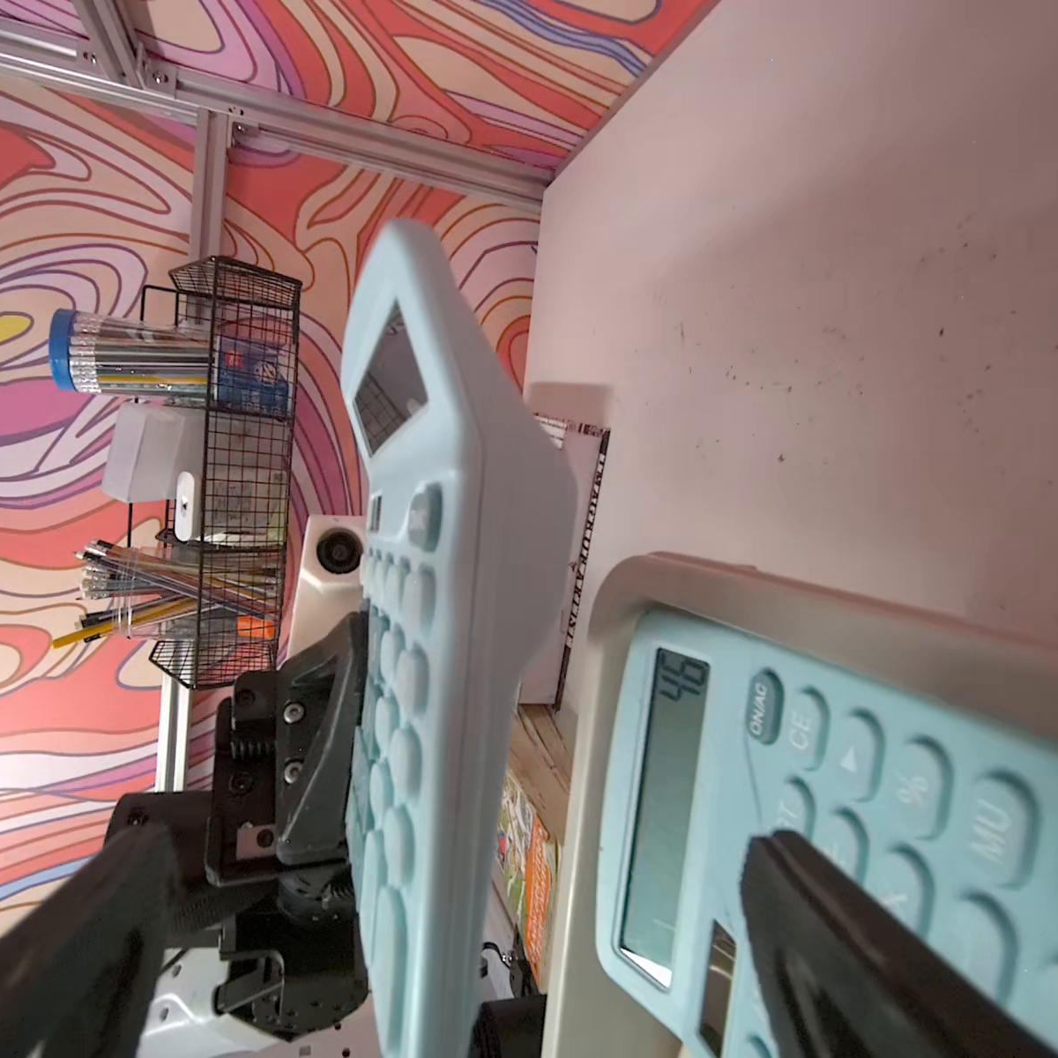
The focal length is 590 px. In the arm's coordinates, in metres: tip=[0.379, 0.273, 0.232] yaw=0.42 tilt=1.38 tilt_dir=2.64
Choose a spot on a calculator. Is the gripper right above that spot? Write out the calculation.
Calculator: at (449, 550)
Spot straight below the gripper: (903, 860)
Error right in the image ≈ 0.010 m (measured in the arm's xy plane; from this camera angle, the point appears left of the landing spot)
Error up in the image ≈ 0.046 m
Image right, in the arm's axes = (cos(yaw), sin(yaw)) = (cos(0.42), sin(0.42)) = (0.913, 0.408)
Image up, in the arm's axes = (-sin(yaw), cos(yaw)) = (-0.408, 0.913)
Move = error right × image right + error up × image up = 0.010 × (0.913, 0.408) + 0.046 × (-0.408, 0.913) = (-0.010, 0.046) m
New position = tip + move = (0.379, 0.273) + (-0.010, 0.046) = (0.369, 0.319) m
Distance to move = √((-0.010)² + 0.046²) = 0.047 m
Lined up (within 0.02 m)? 0.047 ≥ 0.02, so no
